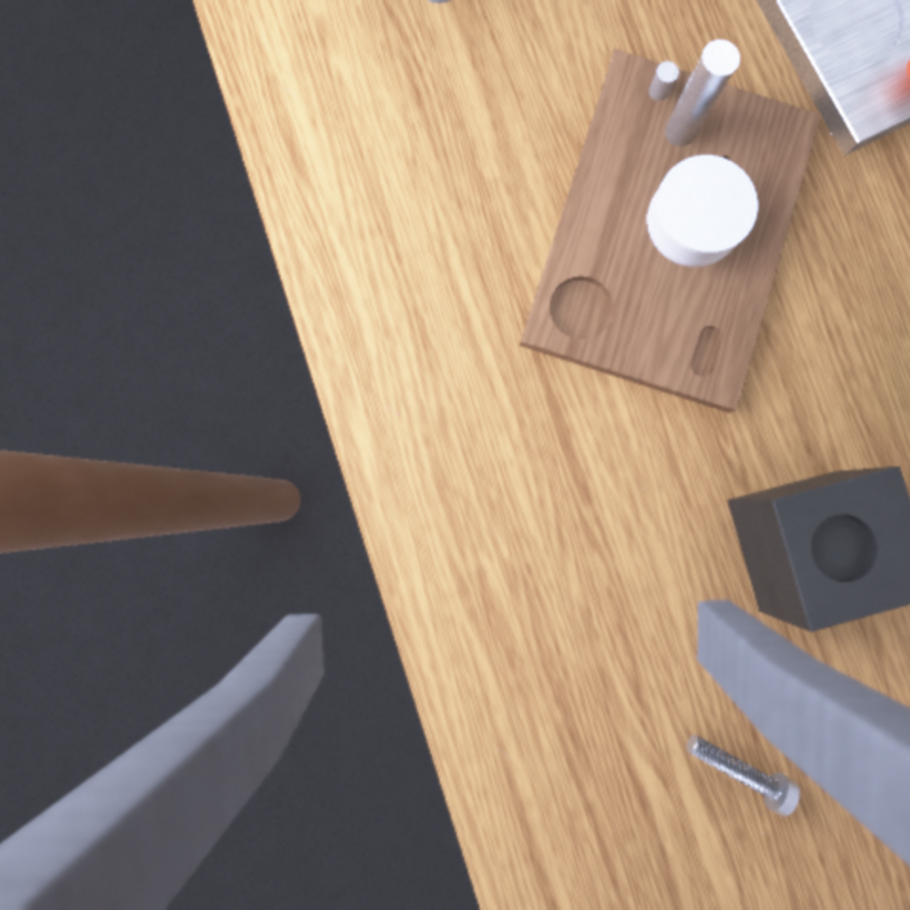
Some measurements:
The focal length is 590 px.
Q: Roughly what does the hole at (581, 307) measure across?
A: 4 cm
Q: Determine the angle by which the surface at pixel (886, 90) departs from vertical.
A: 90 deg
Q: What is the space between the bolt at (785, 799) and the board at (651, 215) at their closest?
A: 17 cm
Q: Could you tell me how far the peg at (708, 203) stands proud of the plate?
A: 2 cm
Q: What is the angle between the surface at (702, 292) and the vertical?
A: 90 deg
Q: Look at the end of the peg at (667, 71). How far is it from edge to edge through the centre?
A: 1 cm
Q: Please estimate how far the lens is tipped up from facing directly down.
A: 5 deg
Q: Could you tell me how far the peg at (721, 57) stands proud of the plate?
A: 6 cm
